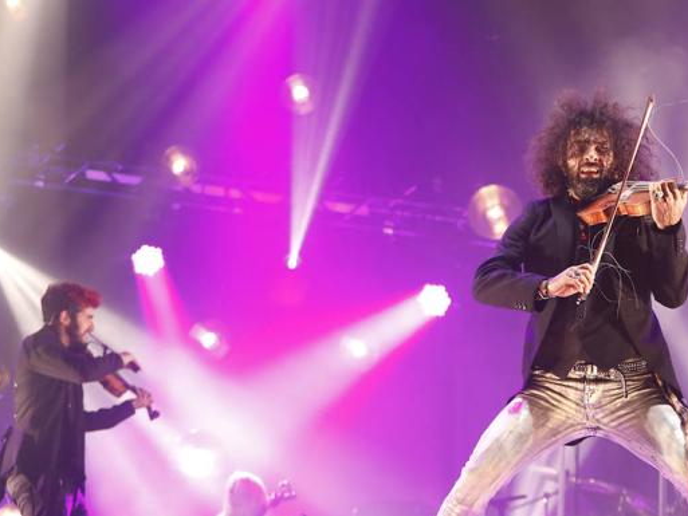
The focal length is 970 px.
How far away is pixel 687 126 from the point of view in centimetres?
1122

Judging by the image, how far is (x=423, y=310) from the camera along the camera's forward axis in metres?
13.7

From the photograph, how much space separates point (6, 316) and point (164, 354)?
6.77ft

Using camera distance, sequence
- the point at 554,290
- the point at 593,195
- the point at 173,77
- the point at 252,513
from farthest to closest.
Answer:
the point at 173,77 > the point at 252,513 > the point at 593,195 > the point at 554,290

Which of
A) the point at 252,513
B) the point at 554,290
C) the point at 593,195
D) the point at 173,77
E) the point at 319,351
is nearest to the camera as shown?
the point at 554,290

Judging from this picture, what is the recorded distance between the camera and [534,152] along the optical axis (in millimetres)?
4500

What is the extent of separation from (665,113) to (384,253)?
15.3ft

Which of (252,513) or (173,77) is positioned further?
(173,77)

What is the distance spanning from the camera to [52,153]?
11.5m

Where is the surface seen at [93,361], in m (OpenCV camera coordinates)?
(-1.66, 0.68, 6.47)

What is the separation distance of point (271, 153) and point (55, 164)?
2620mm

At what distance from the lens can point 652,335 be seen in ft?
11.4

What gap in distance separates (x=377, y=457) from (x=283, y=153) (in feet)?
15.3

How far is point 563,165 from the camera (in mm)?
4158

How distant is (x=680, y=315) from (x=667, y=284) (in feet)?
29.8

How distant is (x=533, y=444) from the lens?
349cm

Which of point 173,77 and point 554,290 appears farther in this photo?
point 173,77

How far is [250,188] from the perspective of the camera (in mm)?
12437

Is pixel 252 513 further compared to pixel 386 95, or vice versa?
pixel 386 95

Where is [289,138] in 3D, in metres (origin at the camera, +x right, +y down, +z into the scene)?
(-0.68, -1.49, 12.13)

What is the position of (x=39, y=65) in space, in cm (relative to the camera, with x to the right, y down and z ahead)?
(-344, -219, 1109)

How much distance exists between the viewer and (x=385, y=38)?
1158cm

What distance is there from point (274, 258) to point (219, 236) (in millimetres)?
808
